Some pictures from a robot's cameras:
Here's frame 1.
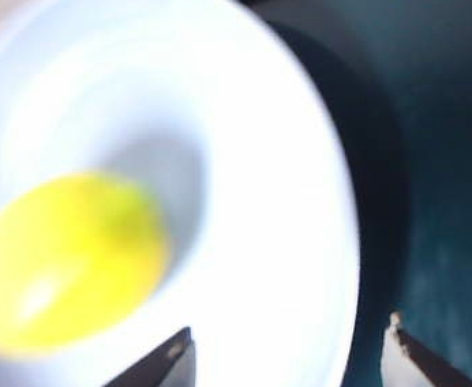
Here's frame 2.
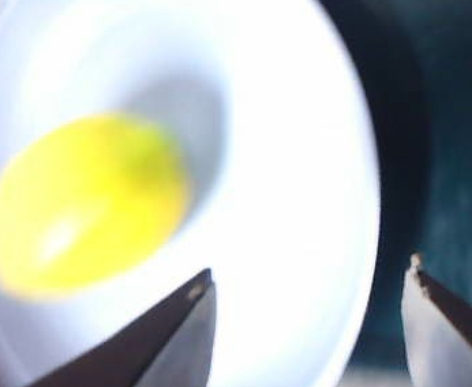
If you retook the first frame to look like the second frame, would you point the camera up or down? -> down
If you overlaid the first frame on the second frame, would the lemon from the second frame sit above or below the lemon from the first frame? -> above
